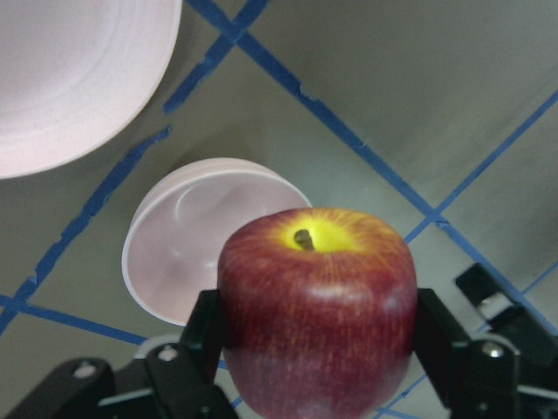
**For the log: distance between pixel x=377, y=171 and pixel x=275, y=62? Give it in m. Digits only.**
0.123

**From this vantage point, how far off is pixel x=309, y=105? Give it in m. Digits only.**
0.269

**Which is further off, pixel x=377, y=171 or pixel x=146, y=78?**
pixel x=377, y=171

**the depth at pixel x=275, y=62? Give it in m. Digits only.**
0.246

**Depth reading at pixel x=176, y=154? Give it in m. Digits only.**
0.258

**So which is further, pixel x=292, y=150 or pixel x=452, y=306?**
pixel x=452, y=306

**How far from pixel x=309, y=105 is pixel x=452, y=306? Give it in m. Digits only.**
0.320

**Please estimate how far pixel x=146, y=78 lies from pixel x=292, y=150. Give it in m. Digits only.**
0.112

